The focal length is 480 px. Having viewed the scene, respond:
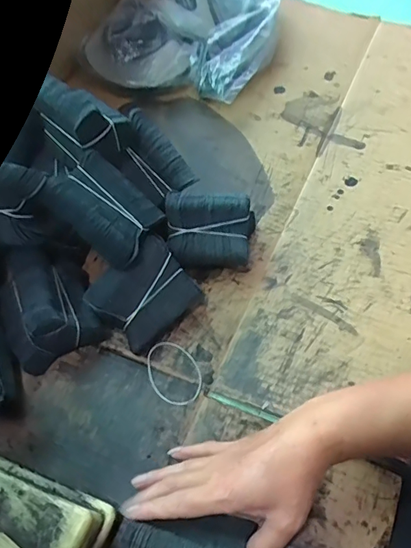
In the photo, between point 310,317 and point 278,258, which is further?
point 278,258

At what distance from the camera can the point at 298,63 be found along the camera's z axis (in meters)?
0.738

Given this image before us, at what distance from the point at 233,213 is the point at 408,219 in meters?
0.218

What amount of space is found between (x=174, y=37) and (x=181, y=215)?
0.329 meters

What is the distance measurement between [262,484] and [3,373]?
251 millimetres

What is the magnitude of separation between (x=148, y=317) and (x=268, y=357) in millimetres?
125

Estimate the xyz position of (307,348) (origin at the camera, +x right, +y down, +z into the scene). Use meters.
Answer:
(0.103, 0.076, 0.471)

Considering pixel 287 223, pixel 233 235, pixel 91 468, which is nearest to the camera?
pixel 91 468

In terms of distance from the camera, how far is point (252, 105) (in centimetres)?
70.1

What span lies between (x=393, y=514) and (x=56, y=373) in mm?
338

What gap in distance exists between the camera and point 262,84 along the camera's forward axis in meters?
0.726

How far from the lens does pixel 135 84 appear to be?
0.683 meters

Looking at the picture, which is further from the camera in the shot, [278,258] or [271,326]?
[278,258]

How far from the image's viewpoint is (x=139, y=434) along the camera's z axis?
17.03 inches

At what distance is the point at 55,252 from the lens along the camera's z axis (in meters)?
0.501

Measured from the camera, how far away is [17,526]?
1.111 ft

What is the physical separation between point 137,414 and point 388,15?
1.186 m

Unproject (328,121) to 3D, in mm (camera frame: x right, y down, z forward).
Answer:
(171, -210, 675)

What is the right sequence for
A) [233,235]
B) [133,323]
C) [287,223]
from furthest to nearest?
[287,223] → [233,235] → [133,323]

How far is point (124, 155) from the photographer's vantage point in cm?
53.1

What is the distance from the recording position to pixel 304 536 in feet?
1.248

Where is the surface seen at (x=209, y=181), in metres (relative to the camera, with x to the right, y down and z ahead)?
(0.006, -0.116, 0.625)

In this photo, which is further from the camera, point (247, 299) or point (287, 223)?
point (287, 223)
